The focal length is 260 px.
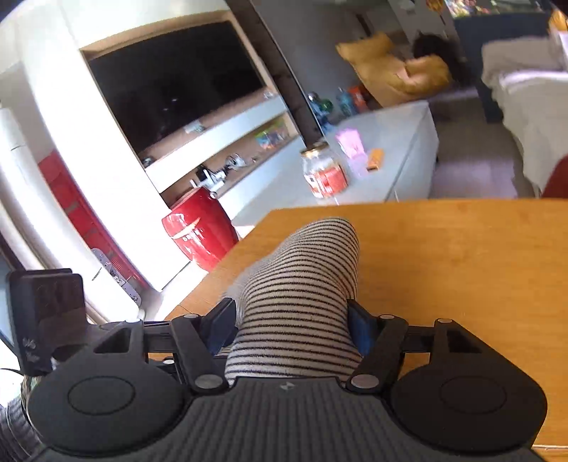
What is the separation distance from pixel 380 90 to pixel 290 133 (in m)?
1.191

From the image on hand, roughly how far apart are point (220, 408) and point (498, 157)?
173.3 cm

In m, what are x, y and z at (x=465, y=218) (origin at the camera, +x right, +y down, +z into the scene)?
(0.206, -0.027, 0.256)

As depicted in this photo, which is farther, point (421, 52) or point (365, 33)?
point (365, 33)

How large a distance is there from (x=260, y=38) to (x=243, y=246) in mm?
3022

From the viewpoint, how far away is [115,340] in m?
0.071

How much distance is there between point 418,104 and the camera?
1.189 meters

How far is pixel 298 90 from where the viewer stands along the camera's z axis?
2.792 m

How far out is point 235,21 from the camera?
208.7cm

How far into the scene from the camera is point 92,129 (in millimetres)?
1355

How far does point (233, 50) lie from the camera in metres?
2.170

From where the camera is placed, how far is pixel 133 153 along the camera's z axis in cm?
158.7

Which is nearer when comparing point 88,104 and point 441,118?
point 88,104

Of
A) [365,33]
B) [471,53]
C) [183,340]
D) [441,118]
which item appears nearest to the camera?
[183,340]

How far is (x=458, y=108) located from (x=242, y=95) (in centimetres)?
219.1

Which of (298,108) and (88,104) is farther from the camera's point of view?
(298,108)

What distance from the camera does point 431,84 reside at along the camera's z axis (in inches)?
62.94

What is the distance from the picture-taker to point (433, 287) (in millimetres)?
215

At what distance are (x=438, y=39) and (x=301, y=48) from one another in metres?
1.863

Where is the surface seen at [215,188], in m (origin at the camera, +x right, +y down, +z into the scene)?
(-0.632, -0.467, 2.250)

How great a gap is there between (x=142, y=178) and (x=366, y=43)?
2.351 meters

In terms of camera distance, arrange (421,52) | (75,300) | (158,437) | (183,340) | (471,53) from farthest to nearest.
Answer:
(421,52) → (471,53) → (75,300) → (183,340) → (158,437)

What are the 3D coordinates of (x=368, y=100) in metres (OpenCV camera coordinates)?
(1.443, -2.512, 4.084)
